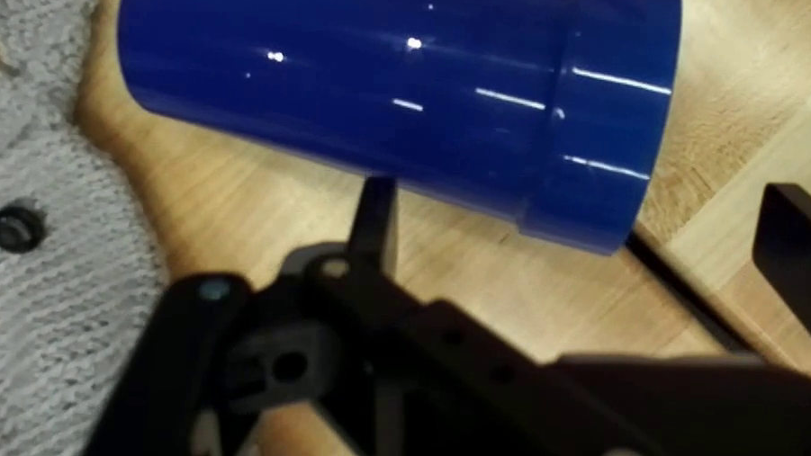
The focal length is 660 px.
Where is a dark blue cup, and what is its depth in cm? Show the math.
Location: (389, 70)
Edges: (120, 0), (666, 118)
Apparent size = √((666 − 120)² + (118 − 0)²) = 559 px
Real size ≈ 15.3 cm
Depth = focal length × real size / apparent size = 660 × 15.3 / 559 = 18.1 cm
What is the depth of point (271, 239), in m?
0.254
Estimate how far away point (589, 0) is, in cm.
16.4
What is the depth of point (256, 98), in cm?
18.5
